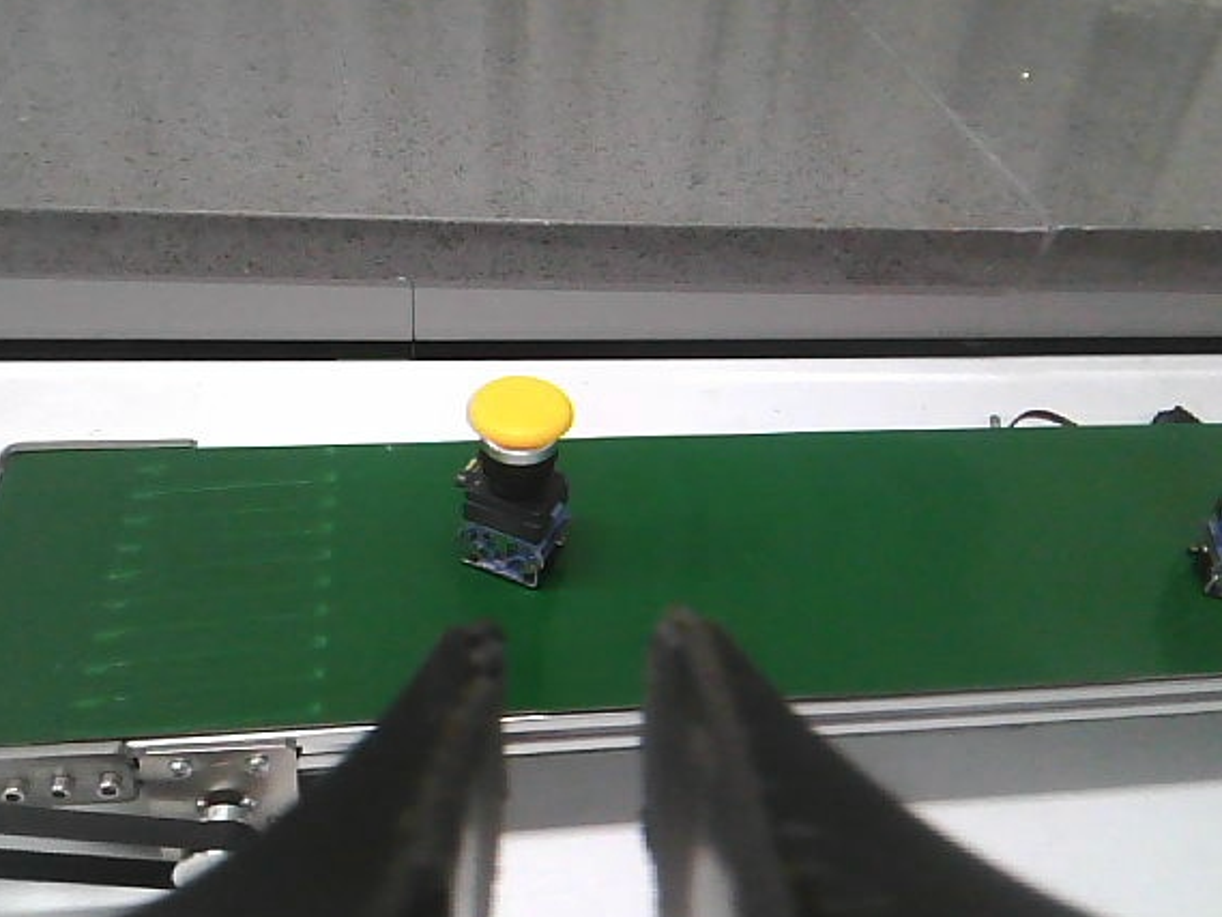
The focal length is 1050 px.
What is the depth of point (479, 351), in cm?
64.2
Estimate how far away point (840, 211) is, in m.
0.61
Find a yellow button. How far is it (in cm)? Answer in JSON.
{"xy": [516, 411], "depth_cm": 36.9}
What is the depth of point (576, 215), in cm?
58.7
